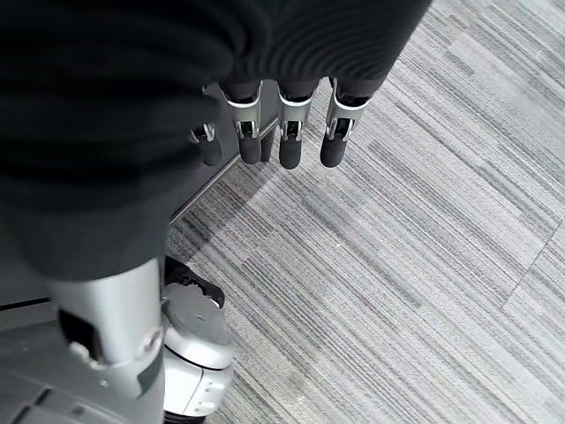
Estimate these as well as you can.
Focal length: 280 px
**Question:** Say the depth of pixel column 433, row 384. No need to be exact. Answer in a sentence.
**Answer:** Seen from the camera, pixel column 433, row 384 lies at a depth of 55 centimeters.

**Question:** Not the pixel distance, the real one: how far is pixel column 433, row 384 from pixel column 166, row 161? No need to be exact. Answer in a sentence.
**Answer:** Between pixel column 433, row 384 and pixel column 166, row 161, the distance is 68 centimeters.

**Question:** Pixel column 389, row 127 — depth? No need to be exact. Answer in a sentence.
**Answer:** Measured from the camera, pixel column 389, row 127 is 64 centimeters away.

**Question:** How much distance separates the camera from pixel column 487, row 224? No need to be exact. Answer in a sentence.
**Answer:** The camera's distance to pixel column 487, row 224 comes out to 61 centimeters.

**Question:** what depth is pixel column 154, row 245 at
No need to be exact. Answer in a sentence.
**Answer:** Relative to the camera, pixel column 154, row 245 sits at a depth of 8 centimeters.

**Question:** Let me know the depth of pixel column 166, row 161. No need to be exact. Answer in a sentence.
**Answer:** The z-distance from the camera to pixel column 166, row 161 is 7 centimeters.

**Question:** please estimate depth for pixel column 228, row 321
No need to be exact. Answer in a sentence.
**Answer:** From where the picture was taken, pixel column 228, row 321 is about 56 centimeters away.

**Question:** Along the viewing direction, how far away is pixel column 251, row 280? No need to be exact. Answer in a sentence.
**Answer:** The estimated depth of pixel column 251, row 280 from the camera is 57 centimeters.

